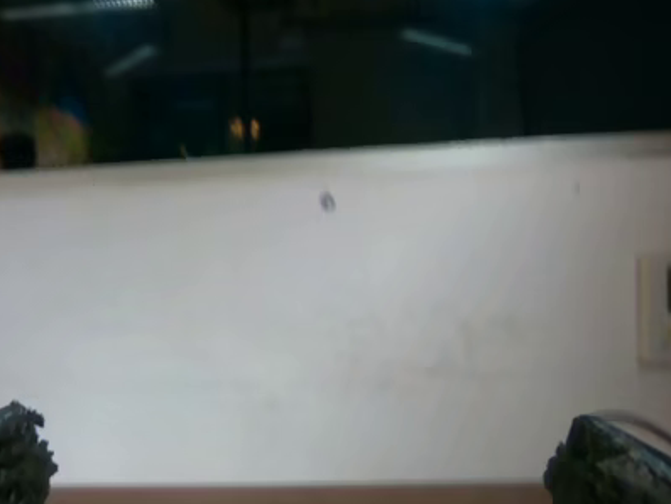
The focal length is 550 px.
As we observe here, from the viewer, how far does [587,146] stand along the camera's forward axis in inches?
24.87

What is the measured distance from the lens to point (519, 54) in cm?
66.3

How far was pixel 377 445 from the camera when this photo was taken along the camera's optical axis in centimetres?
65.4

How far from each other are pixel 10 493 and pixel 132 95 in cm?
67.5

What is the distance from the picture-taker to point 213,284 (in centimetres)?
63.9

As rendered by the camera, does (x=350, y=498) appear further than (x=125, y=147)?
No

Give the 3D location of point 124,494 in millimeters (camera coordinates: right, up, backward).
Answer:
(-253, -290, -647)

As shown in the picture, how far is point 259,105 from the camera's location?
26.69 inches

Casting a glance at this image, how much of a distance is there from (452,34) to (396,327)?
1.172ft

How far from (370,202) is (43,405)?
46.7cm

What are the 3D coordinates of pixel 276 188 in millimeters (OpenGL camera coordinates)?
(-69, 73, -629)

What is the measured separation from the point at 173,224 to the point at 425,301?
306 millimetres

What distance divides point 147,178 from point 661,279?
59.3 centimetres

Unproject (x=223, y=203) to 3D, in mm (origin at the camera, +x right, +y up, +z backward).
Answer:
(-130, 56, -631)

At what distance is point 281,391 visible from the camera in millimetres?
650

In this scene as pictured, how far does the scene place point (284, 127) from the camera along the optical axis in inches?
26.74

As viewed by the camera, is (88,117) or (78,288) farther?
(88,117)

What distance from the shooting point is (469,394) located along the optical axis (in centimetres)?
64.8

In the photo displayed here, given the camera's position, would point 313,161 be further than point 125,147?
No

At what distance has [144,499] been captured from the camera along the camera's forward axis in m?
0.637

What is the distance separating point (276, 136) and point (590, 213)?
377mm
